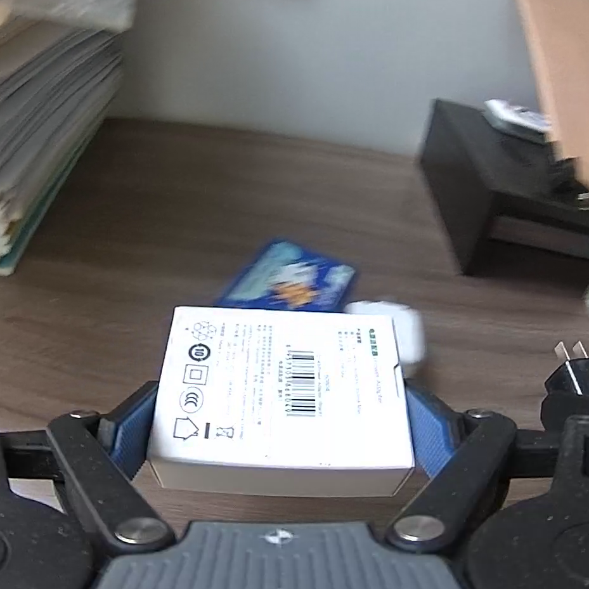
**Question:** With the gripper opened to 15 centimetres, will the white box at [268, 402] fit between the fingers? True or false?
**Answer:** True

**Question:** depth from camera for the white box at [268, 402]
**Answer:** Roughly 13.1 centimetres

